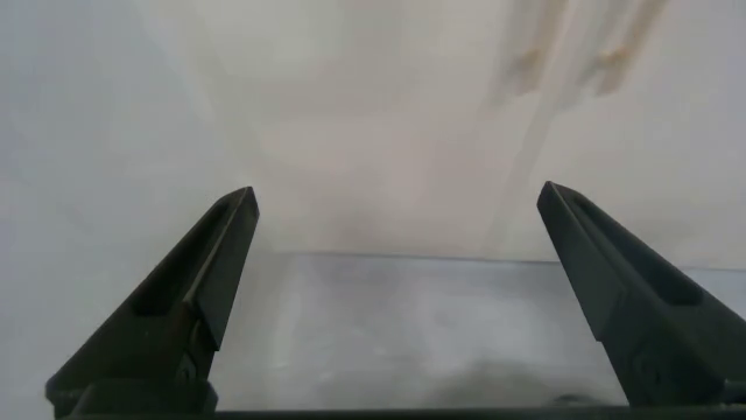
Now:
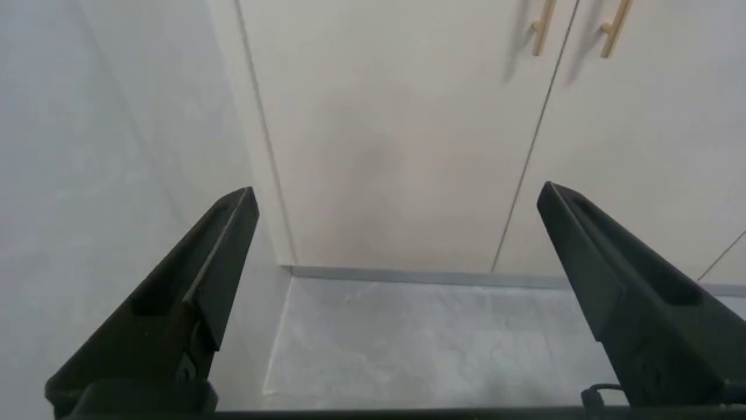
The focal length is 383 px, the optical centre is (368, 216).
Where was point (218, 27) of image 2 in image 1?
[177, 80]
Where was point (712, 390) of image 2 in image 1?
on the gripper
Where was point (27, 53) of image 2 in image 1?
out of view
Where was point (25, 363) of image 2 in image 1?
out of view
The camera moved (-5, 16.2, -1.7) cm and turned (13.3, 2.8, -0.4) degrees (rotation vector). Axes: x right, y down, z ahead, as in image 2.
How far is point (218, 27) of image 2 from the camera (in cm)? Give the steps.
Match in image 1: (177, 80)
Lens distortion: small
With the camera's turn undone = (177, 80) rotated by (-13.3, -2.8, 0.4) degrees = (165, 171)
Disparity in y = 171 − 27 = 144 px
Pixels from centre = 171 − 216 = -45 px
Depth = (focal length × move down − pixels from centre × move ahead) / disparity = (383 × 16.2 − (-45) × (-1.7)) / 144 = (6204.6 − 76.5) / 144 = 6128.1 / 144 = 42.6 cm
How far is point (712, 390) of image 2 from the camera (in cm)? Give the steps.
Match in image 1: it moves with the camera, so can't triangulate
Estimated depth ≈ 6.4 cm
